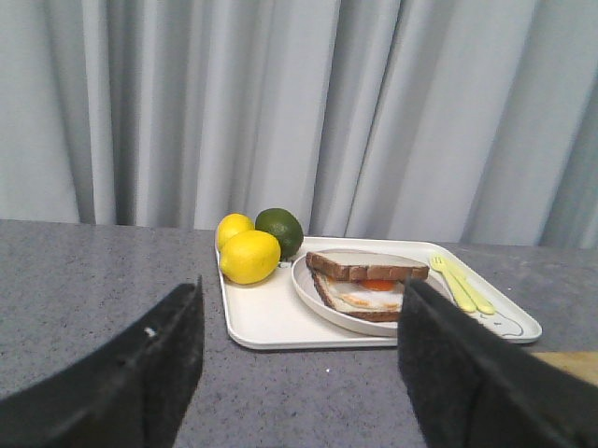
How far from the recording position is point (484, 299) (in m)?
0.622

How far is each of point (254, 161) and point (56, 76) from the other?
30.0cm

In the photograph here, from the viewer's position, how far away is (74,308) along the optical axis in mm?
481

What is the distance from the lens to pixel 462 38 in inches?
29.37

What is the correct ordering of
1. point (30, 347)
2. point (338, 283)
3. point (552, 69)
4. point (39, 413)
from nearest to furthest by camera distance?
1. point (39, 413)
2. point (30, 347)
3. point (338, 283)
4. point (552, 69)

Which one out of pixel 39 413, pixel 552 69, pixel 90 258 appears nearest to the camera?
pixel 39 413

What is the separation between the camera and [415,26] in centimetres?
68.5

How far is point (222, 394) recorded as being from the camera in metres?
0.394

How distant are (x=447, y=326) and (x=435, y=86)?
741 millimetres

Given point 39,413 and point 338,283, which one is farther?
point 338,283

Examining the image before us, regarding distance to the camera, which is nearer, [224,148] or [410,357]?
[410,357]

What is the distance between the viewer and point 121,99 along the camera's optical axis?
661 millimetres

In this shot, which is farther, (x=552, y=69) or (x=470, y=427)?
(x=552, y=69)

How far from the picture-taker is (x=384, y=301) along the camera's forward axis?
1.733ft

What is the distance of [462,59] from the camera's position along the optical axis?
2.473 feet

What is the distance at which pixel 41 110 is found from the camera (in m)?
0.623

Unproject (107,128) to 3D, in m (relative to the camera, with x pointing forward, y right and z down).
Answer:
(0.649, -0.270, -0.106)

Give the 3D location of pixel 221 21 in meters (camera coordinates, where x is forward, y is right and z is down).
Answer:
(0.624, -0.106, -0.246)

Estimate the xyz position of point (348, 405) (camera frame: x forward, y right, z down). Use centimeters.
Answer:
(40.4, 4.2, 17.7)

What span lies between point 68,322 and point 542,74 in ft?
2.601

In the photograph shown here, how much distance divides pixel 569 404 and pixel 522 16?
0.796 meters

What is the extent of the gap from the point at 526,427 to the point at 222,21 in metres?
0.639

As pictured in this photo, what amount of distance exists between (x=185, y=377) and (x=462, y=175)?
787mm
